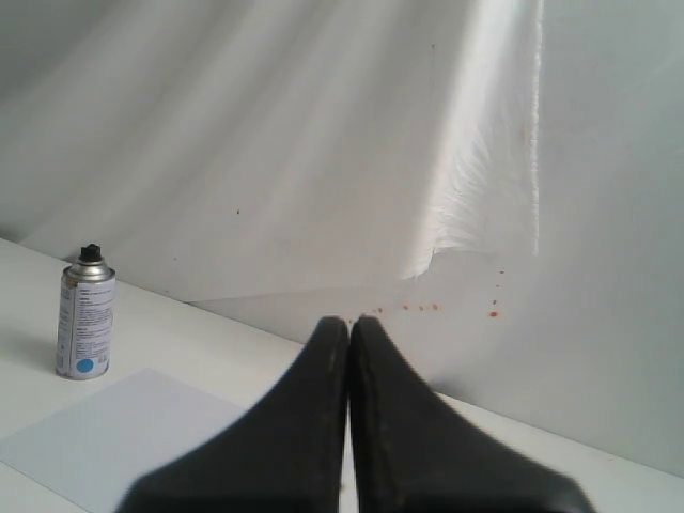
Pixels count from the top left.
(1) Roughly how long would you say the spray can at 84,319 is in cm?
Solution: 16.9
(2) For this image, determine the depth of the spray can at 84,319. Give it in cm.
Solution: 63.6
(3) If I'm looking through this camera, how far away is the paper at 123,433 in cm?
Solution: 57.4
